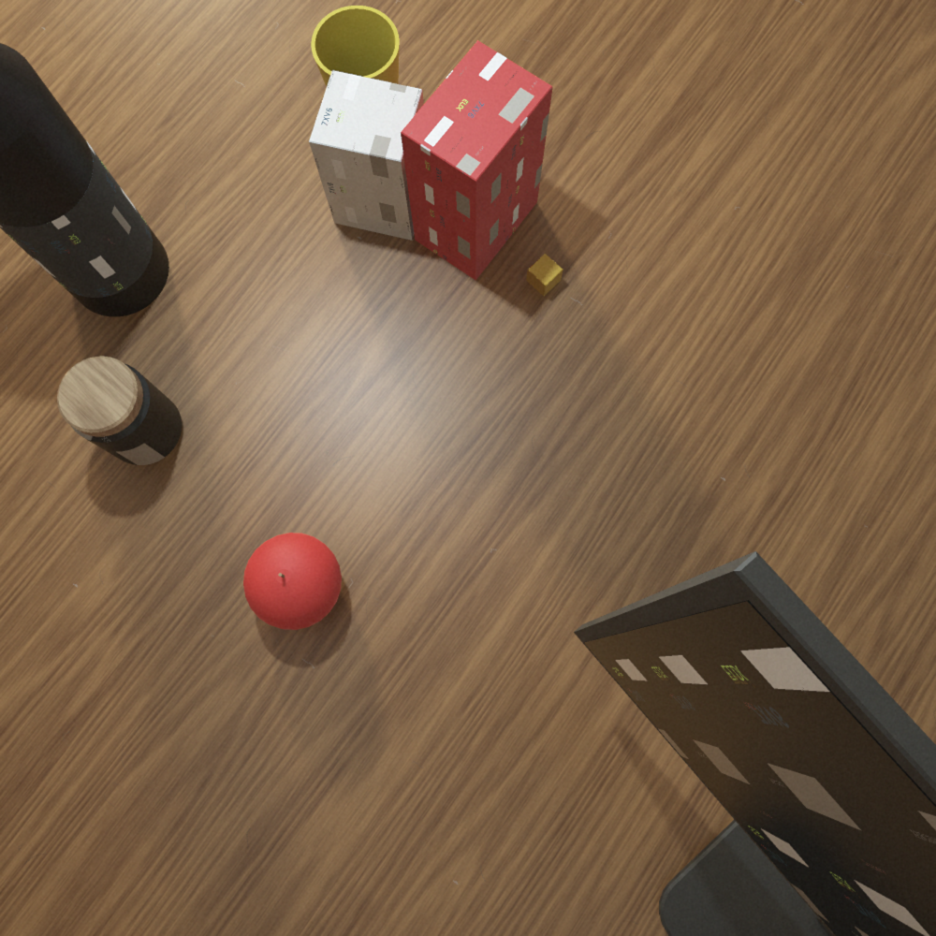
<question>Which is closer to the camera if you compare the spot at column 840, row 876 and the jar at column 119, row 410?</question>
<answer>The spot at column 840, row 876.</answer>
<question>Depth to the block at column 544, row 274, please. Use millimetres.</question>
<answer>728 mm.</answer>
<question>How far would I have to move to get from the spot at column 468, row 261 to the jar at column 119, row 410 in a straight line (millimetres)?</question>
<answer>306 mm.</answer>
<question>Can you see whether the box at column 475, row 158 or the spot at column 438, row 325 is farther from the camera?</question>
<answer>The spot at column 438, row 325.</answer>
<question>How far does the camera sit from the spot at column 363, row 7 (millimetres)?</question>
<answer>693 mm.</answer>
